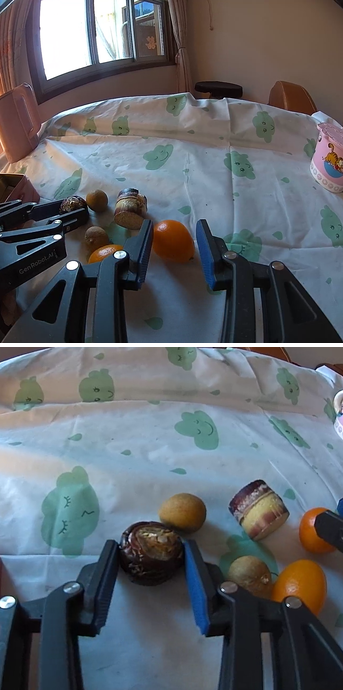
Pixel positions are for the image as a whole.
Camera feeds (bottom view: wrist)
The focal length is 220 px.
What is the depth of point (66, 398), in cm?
23.7
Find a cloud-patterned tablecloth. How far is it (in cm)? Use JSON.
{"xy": [139, 435], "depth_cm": 20.4}
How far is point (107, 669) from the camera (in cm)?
8.3
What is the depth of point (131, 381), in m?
0.242
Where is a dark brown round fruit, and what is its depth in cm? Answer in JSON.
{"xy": [151, 552], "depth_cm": 10.7}
